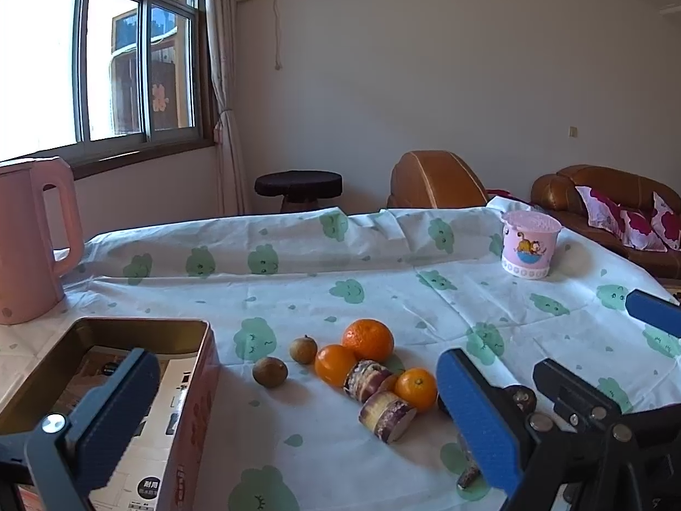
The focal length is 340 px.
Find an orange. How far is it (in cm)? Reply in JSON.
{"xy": [368, 337], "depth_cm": 28.0}
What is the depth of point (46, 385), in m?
0.216
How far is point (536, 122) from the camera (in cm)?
200.7
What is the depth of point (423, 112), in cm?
222.4
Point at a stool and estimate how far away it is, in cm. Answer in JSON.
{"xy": [301, 188], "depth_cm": 208.6}
